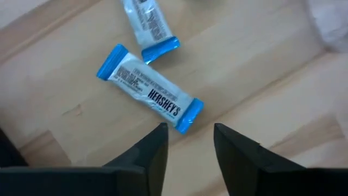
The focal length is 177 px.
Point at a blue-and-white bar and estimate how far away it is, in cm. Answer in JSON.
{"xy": [150, 93], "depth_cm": 15.6}
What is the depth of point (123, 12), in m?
0.15
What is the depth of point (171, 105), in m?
0.16
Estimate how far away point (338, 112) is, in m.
0.18
